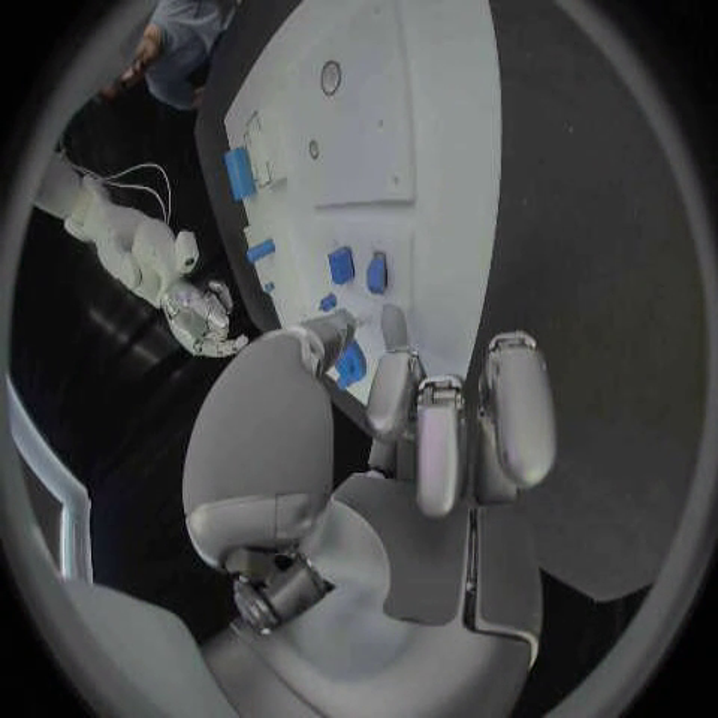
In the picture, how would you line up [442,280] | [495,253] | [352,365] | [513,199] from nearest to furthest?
1. [513,199]
2. [495,253]
3. [442,280]
4. [352,365]

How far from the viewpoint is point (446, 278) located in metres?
0.133

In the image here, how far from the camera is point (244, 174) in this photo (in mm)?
205

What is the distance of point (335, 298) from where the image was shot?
0.764 ft

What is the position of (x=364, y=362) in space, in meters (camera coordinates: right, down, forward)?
(0.002, 0.003, 0.254)

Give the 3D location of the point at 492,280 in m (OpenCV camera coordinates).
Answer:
(0.085, -0.042, 0.113)

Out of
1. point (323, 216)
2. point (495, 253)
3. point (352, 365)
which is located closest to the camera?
point (495, 253)

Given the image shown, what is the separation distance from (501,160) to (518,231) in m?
0.033

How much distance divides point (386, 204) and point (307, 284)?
0.511ft

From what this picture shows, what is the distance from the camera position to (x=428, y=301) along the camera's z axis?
15.2cm

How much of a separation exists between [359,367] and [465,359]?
0.131 meters

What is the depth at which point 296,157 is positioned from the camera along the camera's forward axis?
15.7 centimetres

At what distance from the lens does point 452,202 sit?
10.4cm

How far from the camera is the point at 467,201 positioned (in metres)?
0.098

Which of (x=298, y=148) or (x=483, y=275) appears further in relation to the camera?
(x=298, y=148)

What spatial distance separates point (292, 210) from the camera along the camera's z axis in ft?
0.664

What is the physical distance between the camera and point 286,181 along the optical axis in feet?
0.609

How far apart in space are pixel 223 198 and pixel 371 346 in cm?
45.1

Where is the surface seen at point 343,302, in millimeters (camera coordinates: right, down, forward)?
(-22, -52, 230)

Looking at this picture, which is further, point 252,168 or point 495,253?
point 252,168

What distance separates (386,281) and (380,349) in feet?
0.241

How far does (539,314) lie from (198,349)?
1.367 ft

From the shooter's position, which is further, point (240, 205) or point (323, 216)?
point (240, 205)
